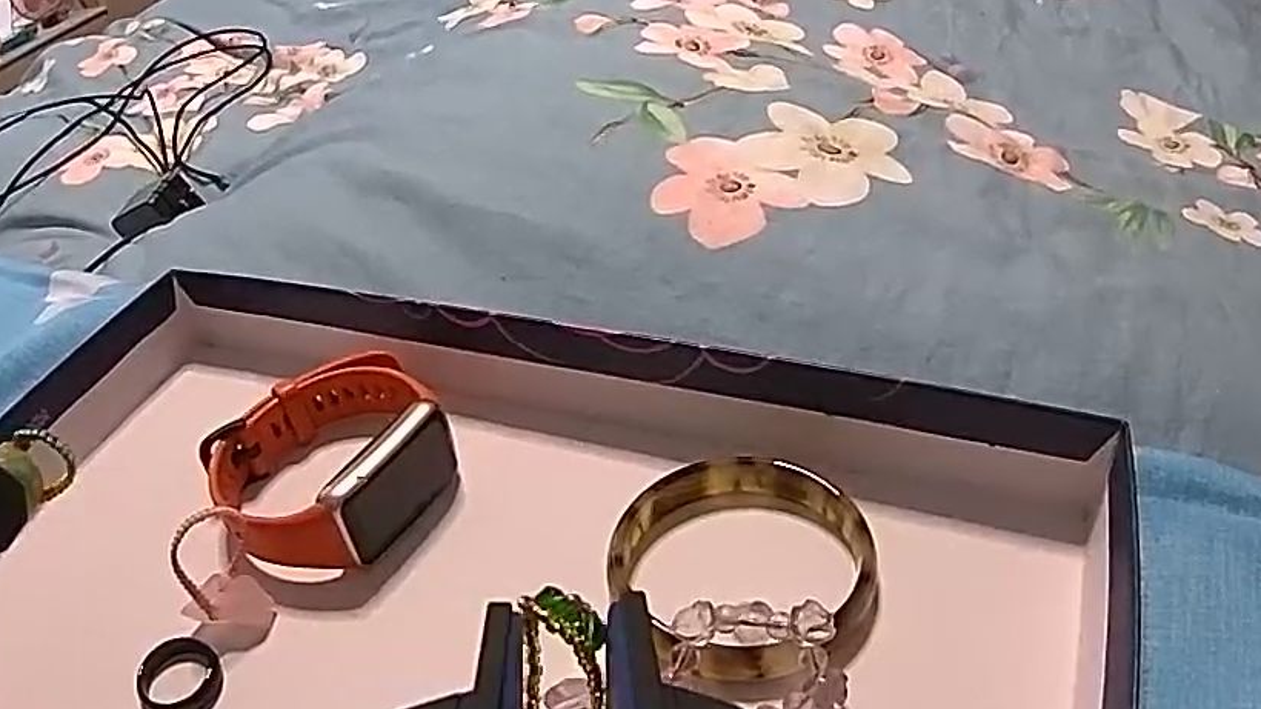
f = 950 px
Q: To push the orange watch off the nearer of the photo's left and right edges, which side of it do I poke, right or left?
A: right
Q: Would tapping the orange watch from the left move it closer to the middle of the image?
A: yes
